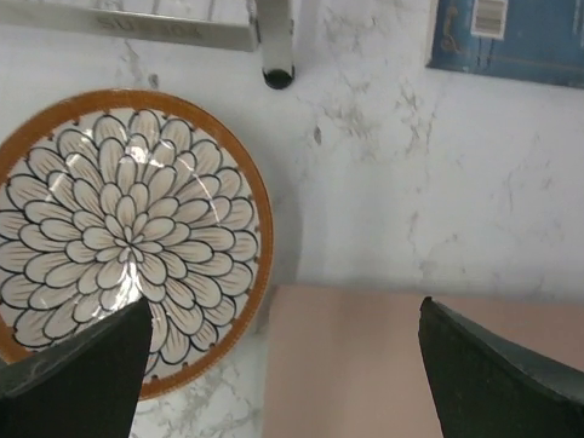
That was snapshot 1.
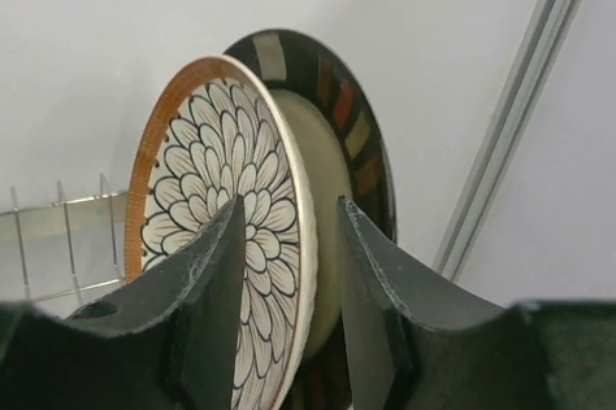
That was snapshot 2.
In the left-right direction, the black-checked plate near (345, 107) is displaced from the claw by 2.5 centimetres right.
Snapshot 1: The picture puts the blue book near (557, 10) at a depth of 33.2 centimetres.
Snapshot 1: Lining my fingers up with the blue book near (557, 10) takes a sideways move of 19.4 centimetres right.
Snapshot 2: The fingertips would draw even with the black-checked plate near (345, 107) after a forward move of 8.2 centimetres.
